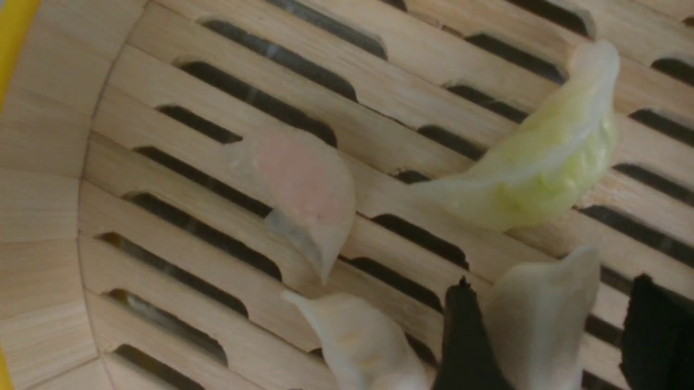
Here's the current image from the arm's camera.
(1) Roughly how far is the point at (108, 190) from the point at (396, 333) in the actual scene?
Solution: I'd say 9.6 cm.
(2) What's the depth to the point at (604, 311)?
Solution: It's about 13.1 cm away.
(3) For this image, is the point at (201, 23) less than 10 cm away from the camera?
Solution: nope
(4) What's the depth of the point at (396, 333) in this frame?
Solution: 13.2 cm from the camera.
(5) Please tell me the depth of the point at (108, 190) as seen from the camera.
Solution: Approximately 14.9 cm.
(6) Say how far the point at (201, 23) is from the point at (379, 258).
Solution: About 8.8 cm apart.
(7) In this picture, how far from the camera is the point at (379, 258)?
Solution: 14.0 cm from the camera.
